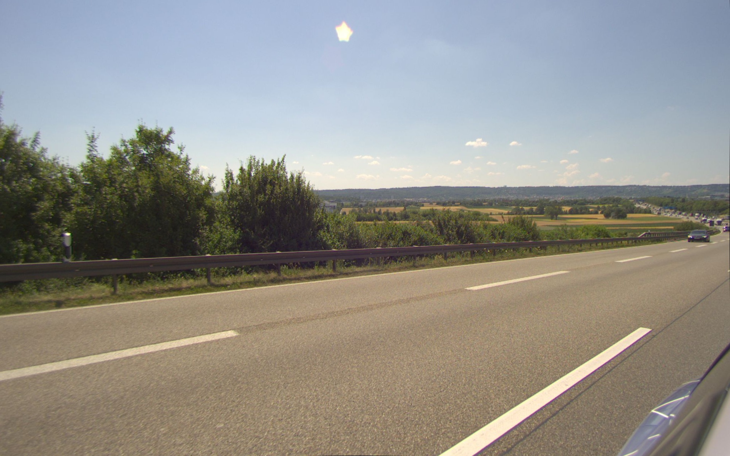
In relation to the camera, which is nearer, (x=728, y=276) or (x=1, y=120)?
(x=1, y=120)

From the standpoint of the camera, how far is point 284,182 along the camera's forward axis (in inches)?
603

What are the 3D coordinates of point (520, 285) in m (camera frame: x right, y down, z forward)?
(4.06, 1.52, 9.56)

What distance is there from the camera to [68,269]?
24.6 feet

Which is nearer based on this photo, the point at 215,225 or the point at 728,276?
the point at 728,276

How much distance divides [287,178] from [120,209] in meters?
6.41

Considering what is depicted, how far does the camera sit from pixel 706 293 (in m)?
8.45

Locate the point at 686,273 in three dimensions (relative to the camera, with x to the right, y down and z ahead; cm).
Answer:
(1058, 154, 1224)

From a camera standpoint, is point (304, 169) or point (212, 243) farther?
point (304, 169)

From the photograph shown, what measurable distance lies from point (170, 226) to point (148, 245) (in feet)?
2.79

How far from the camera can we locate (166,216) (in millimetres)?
11840

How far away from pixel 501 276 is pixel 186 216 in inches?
404

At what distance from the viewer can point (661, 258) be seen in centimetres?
1798

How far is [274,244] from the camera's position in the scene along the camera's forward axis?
14.4m

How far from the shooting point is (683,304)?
7.23m

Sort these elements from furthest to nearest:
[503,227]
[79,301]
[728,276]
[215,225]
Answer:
[503,227]
[215,225]
[728,276]
[79,301]

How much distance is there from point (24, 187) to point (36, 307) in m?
4.98

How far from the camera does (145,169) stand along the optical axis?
40.7 feet

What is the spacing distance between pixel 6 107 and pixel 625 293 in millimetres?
16599

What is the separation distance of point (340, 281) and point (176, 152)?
8.74 metres

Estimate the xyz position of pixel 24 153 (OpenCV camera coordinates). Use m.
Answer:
(-9.33, -1.88, 10.49)

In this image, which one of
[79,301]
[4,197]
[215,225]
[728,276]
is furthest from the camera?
[215,225]

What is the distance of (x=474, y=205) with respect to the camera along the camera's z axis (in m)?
23.0
